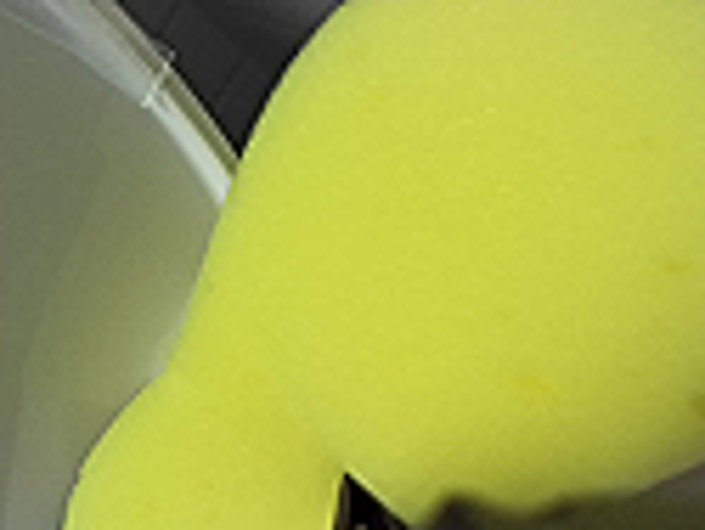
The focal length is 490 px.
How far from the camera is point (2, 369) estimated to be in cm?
19.1

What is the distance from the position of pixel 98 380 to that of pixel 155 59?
14.4cm

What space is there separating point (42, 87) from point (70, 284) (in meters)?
0.079

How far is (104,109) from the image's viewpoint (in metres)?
0.180

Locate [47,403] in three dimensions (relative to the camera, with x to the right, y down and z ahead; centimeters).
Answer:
(-13.6, 6.2, 20.7)

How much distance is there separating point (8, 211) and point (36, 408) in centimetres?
9.1

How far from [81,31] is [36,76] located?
2.3cm

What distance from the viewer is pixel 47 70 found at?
16.5 cm

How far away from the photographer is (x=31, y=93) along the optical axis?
164mm

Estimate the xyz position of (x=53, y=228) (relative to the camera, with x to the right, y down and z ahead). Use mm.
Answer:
(-119, -15, 185)

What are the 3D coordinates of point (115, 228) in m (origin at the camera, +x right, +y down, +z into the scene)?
(-0.100, -0.016, 0.199)

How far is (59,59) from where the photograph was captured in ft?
0.543

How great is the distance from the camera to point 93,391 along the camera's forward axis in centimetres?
21.8

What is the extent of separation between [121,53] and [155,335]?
125 millimetres

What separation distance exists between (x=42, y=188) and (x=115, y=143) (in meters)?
0.033

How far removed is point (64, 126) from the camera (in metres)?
0.174

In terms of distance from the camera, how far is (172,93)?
18.4 cm

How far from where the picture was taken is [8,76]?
0.521 feet
